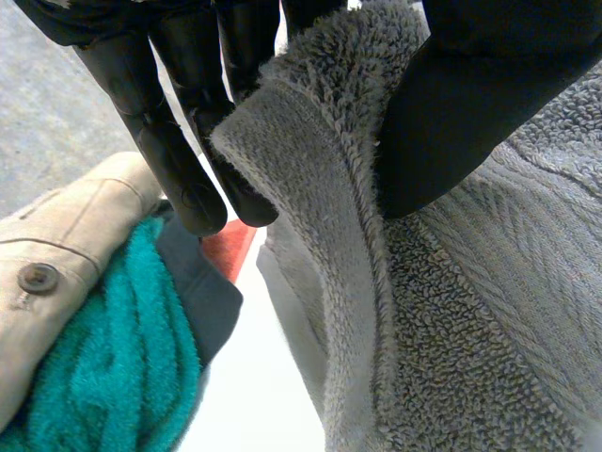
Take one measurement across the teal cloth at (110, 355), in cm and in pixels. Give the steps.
Physical size ≈ 7.7 cm
Edges: (66, 325), (191, 409)
Size in the image = √((191 − 66)² + (409 − 325)²) = 151 px
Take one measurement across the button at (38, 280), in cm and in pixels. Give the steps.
Physical size ≈ 1.5 cm
Edges: (38, 263), (38, 294)
Size in the image = 294 − 263 = 31 px
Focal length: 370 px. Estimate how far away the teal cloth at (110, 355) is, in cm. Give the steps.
Distance from the camera = focal length × physical size / size in the image = 370 × 7.7 / 151 = 18.9 cm
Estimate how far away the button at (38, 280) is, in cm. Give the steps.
Distance from the camera = focal length × physical size / size in the image = 370 × 1.5 / 31 = 17.9 cm
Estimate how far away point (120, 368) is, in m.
0.177
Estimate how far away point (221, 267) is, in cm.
28.5
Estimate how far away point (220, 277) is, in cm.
24.0
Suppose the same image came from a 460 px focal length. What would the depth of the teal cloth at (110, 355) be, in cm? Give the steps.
Distance from the camera = focal length × physical size / size in the image = 460 × 7.7 / 151 = 23.5 cm
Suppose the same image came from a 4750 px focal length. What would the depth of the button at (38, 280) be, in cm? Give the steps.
Distance from the camera = focal length × physical size / size in the image = 4750 × 1.5 / 31 = 229.8 cm
